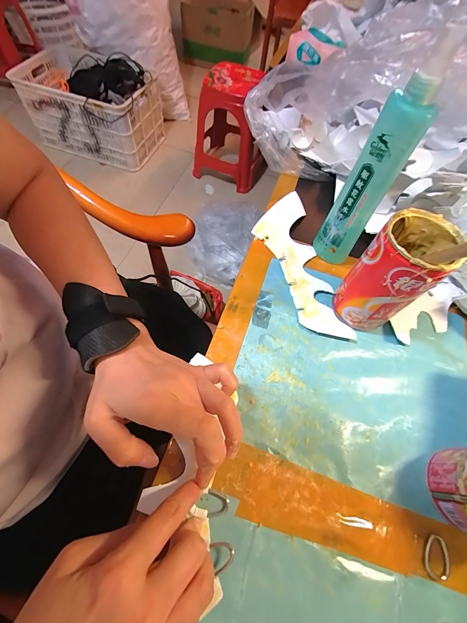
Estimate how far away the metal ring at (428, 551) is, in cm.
21.7
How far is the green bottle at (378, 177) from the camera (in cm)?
28.2
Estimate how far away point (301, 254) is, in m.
0.34
